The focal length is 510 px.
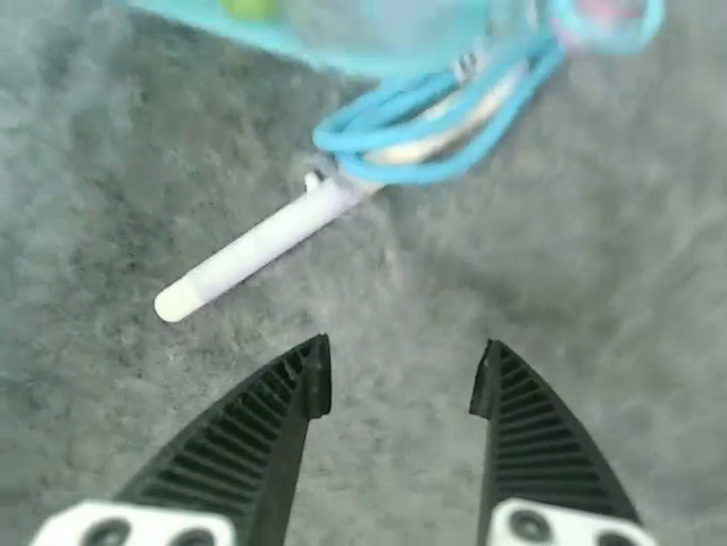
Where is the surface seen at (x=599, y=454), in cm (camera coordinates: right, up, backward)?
(4.0, -3.2, -9.1)

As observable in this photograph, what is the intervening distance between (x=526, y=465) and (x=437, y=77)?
11.9 cm

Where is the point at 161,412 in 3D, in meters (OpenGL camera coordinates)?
(-0.075, -0.049, -0.180)

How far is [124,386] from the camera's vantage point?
179mm

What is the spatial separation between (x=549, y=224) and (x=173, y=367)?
13.7 cm

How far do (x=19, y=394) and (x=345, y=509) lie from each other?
12.2cm

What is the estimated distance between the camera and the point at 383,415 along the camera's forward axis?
0.180 metres

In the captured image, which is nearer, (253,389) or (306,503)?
(253,389)

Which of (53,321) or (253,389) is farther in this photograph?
(53,321)

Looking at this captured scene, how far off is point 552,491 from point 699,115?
0.467 ft

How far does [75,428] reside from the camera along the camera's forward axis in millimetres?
181

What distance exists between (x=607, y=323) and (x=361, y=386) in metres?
0.086

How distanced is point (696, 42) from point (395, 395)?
15.2cm

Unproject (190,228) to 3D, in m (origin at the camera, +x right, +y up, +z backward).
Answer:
(-0.062, 0.015, -0.171)

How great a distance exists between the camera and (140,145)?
0.167 m

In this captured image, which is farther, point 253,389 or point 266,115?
point 266,115

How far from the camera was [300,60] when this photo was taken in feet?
0.538

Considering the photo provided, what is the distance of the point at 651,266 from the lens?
0.564 ft

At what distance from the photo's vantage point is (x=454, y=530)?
185mm

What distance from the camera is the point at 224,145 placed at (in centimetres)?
16.7

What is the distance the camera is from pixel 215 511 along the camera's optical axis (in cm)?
7.8
